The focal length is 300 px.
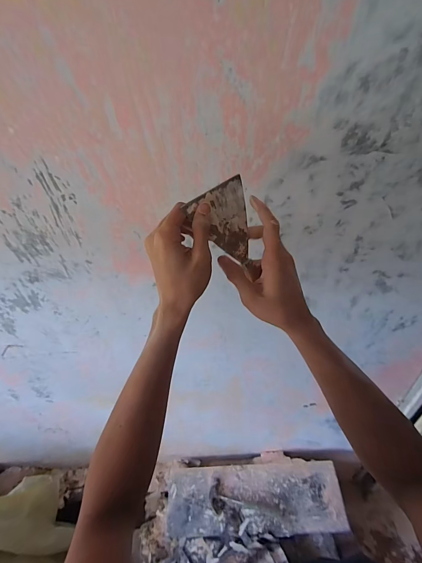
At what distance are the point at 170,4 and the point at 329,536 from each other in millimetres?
1660

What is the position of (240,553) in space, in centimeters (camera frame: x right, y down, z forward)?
(11.3, 104.2, 116.1)

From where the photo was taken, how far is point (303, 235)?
62.1cm

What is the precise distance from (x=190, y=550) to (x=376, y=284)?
4.182 feet

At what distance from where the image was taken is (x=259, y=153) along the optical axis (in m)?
0.51

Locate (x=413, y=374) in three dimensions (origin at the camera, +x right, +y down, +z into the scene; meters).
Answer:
(0.649, 0.297, 0.971)

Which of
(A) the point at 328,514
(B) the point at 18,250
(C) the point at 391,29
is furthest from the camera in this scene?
(A) the point at 328,514

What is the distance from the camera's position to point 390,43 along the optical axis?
1.350 ft

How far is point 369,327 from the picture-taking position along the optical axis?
2.667 feet

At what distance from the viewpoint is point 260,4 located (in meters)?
0.39

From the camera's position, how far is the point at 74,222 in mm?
595

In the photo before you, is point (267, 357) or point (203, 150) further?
point (267, 357)

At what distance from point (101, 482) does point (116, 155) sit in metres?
0.47

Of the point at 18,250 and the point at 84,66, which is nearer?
the point at 84,66

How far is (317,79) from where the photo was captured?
43.9cm

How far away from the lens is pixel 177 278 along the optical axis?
0.32m

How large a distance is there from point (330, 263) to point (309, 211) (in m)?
0.15

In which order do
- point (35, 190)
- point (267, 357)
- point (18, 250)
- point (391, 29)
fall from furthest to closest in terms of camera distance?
point (267, 357), point (18, 250), point (35, 190), point (391, 29)

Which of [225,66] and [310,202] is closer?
[225,66]

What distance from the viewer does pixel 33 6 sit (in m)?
0.38

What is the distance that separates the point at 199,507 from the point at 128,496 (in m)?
1.17

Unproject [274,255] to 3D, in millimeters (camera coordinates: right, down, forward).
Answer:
(71, -29, 340)

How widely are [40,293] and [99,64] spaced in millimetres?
518
